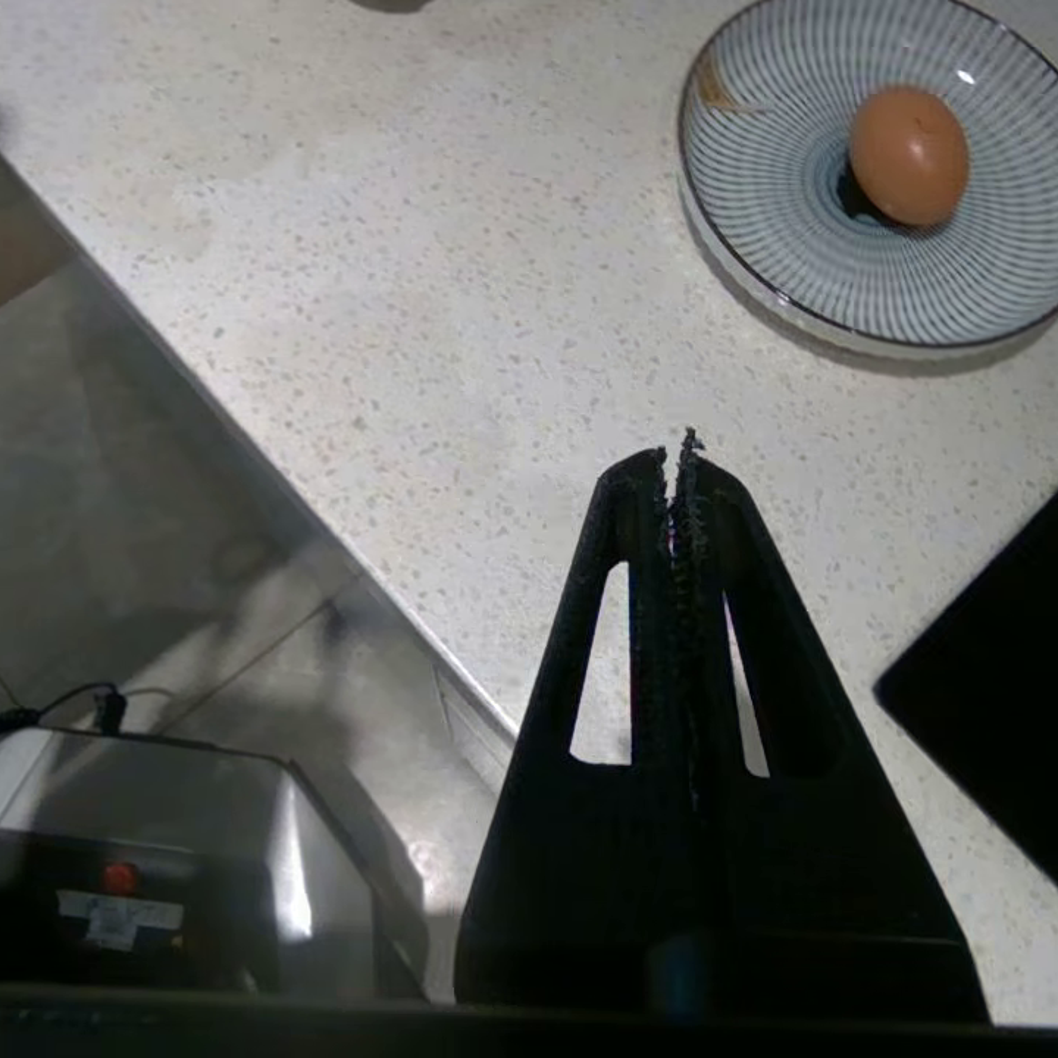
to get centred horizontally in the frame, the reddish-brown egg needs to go left.
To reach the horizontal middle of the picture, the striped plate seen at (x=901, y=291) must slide left.
